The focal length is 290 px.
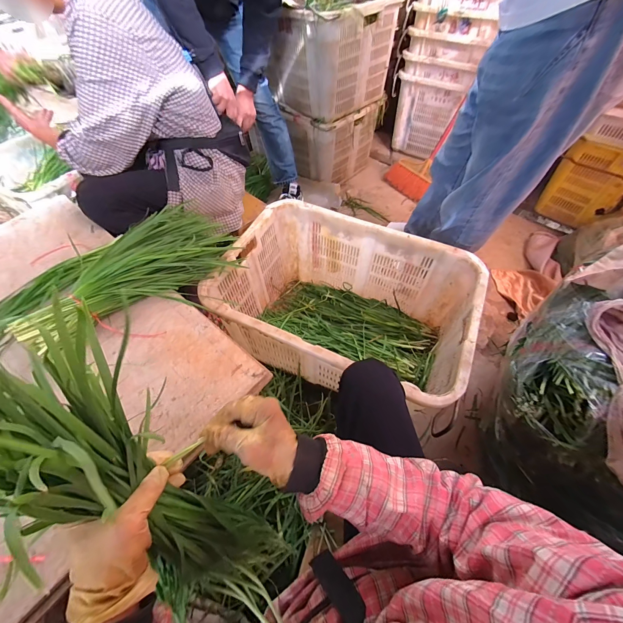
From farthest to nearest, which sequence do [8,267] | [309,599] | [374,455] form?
[8,267] → [309,599] → [374,455]

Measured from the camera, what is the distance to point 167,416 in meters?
0.52

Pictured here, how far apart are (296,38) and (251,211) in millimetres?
677

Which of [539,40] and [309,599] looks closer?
[309,599]

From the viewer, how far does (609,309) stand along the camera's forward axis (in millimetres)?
522

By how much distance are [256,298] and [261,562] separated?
710 mm

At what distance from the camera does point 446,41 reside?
1235mm

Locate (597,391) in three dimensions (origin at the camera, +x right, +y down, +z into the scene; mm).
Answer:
(456, 128, 463)

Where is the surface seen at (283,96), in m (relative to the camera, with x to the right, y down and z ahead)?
(-0.123, -0.961, 1.296)

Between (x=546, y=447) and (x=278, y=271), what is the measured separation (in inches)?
34.94

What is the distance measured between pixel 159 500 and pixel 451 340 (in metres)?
0.72

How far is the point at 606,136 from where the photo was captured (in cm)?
101.2

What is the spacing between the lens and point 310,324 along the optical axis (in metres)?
0.96

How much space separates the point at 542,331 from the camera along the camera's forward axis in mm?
599

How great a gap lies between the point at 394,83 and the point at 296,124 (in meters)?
0.57

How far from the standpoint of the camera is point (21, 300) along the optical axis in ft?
2.12

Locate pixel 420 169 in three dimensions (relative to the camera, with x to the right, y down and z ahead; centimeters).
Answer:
(54.1, -70.2, 143.7)

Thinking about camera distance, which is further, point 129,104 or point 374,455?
point 129,104

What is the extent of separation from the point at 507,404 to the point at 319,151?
4.143ft

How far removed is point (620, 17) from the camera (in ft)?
1.46

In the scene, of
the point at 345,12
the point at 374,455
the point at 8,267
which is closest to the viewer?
the point at 374,455

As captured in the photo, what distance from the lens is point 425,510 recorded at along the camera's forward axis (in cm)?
32.0

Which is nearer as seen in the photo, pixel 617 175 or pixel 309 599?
pixel 309 599
